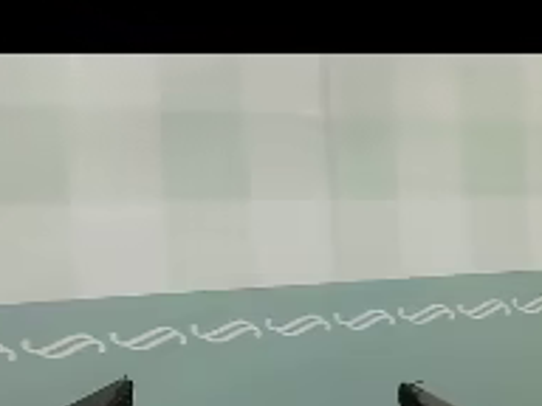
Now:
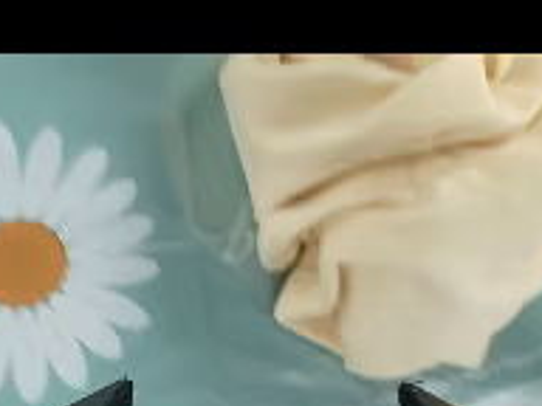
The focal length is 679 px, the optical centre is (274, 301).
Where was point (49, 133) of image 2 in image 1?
out of view
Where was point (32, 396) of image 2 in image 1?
out of view
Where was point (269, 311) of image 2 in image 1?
out of view
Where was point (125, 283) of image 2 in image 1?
out of view
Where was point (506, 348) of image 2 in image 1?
out of view
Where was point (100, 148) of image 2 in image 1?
out of view
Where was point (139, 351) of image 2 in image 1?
out of view
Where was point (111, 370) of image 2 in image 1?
out of view
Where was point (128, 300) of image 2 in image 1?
out of view
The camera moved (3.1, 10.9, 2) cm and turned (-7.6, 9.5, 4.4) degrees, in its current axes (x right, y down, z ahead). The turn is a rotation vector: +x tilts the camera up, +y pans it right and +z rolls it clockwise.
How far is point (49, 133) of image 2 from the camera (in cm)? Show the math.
Same point in image 1: out of view, so can't triangulate
Estimated depth ≈ 28.8 cm
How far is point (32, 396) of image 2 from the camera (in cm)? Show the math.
Same point in image 1: out of view, so can't triangulate
Estimated depth ≈ 28.9 cm
